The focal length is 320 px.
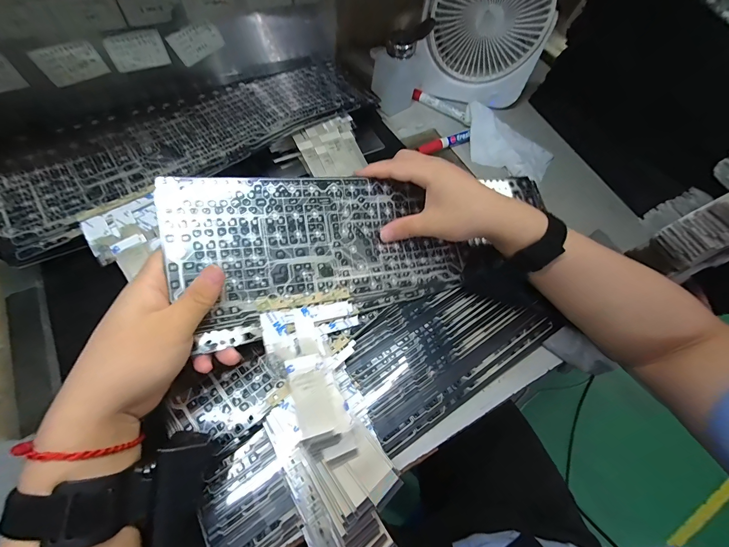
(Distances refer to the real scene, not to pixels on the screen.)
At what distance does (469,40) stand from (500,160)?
19.1 centimetres

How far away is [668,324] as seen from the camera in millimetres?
306

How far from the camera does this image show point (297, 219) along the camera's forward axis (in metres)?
0.302

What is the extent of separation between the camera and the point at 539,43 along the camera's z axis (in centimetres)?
47.2

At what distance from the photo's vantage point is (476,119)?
1.662ft

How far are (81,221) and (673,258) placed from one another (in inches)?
25.85

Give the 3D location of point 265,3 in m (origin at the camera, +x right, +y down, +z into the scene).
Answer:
(-0.126, -0.345, 0.404)

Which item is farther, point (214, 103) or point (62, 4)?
point (214, 103)

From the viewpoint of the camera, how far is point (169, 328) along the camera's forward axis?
0.223 metres

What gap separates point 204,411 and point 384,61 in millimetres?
508

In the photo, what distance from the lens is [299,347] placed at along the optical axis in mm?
279

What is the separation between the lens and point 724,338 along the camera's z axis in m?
0.293

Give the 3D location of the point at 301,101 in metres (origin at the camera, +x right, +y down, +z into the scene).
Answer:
(-0.086, -0.233, 0.428)

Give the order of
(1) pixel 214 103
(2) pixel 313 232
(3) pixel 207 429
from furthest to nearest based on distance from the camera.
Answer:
(1) pixel 214 103 > (2) pixel 313 232 > (3) pixel 207 429

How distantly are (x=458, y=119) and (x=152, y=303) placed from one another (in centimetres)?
52.2

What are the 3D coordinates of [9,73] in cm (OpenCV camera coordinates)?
(-38.6, -21.7, 34.5)

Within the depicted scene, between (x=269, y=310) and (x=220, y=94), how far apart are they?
13.70 inches

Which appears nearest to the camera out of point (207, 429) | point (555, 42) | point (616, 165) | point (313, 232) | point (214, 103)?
point (207, 429)

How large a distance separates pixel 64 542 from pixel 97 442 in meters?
0.049

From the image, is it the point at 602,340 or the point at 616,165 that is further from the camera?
the point at 616,165

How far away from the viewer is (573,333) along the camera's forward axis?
1.198 feet

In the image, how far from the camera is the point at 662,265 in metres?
0.386
